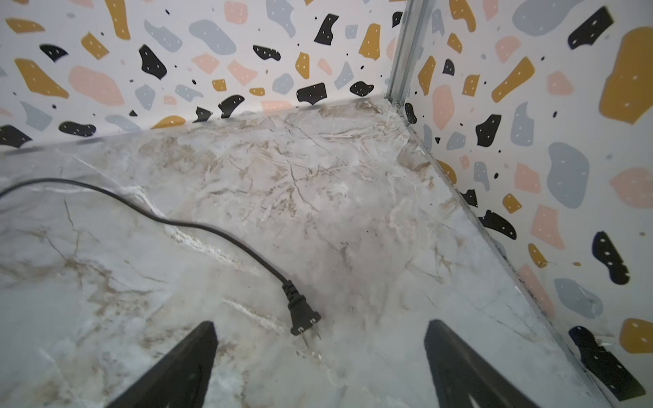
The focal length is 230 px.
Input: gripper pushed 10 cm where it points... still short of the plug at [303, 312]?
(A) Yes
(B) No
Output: B
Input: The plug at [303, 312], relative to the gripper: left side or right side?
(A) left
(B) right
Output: A
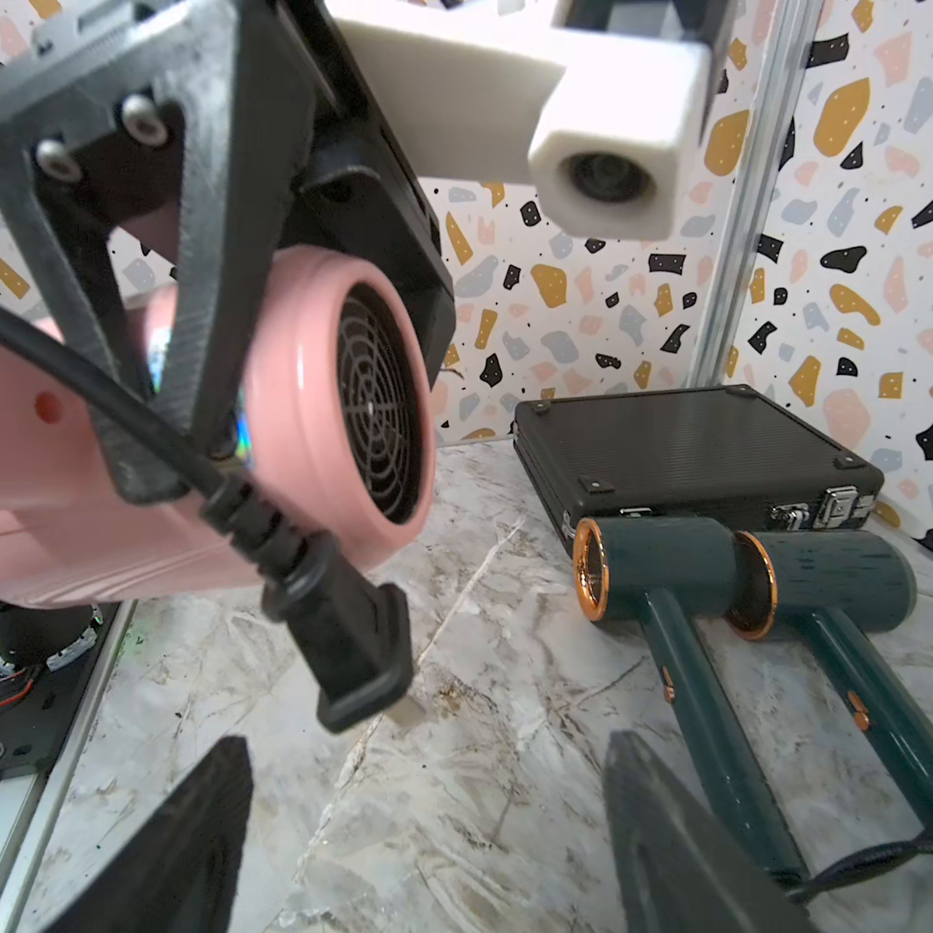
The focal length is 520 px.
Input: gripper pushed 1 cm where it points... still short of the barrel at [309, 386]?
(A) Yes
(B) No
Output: A
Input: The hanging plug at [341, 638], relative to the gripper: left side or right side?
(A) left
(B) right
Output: A
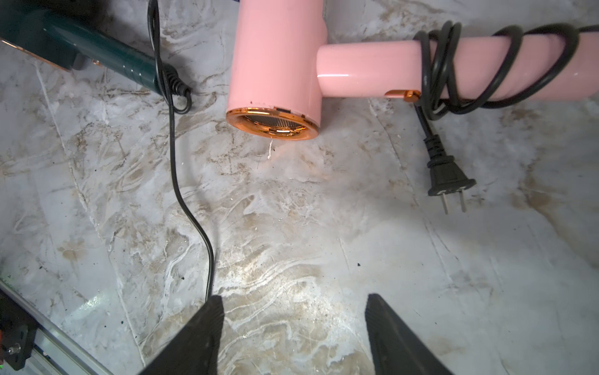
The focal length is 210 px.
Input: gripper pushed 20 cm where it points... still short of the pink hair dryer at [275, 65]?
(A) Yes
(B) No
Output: B
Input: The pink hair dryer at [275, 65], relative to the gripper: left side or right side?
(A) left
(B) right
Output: A
